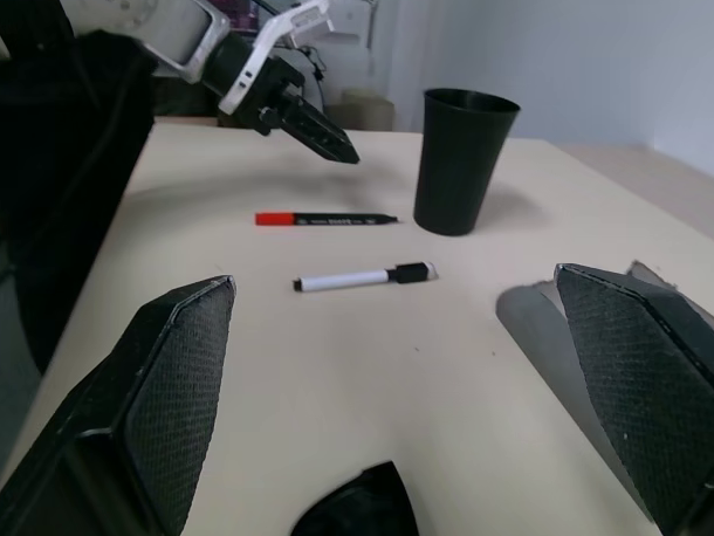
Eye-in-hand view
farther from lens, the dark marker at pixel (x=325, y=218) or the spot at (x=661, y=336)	The dark marker at pixel (x=325, y=218).
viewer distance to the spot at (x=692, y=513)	63 mm.
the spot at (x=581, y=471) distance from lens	232 mm.
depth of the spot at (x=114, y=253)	349 mm.
